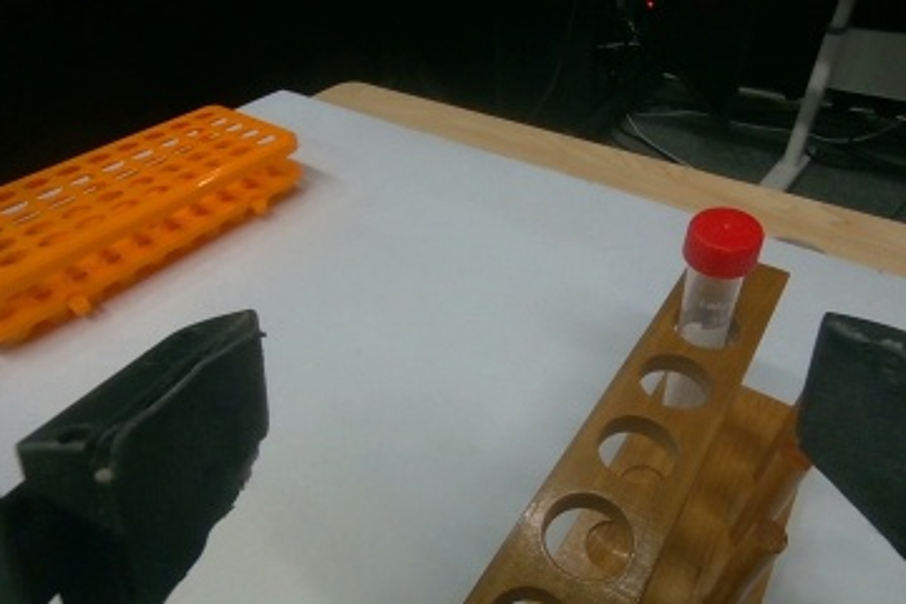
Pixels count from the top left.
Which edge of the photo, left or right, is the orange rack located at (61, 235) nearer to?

Left

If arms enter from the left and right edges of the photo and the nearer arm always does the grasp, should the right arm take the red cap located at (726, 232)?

Yes

